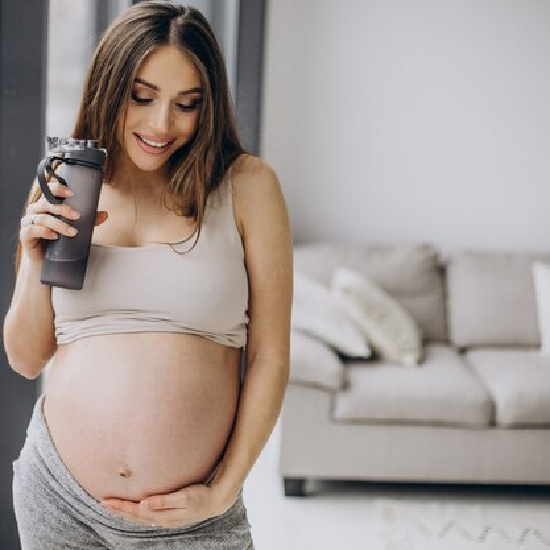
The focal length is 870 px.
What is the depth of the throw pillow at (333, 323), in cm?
323.8
